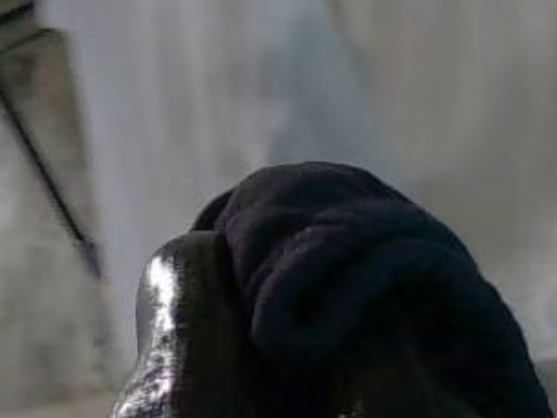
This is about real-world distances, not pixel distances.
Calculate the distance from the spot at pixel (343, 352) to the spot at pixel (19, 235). ~109.0cm.
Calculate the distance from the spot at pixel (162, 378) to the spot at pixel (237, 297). ~1.2cm.
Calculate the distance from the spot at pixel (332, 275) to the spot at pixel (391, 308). ~0.7cm.
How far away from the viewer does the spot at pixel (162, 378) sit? ~6.5cm.
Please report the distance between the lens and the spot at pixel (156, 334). ~7.1cm.
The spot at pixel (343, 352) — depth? ~6.7cm.
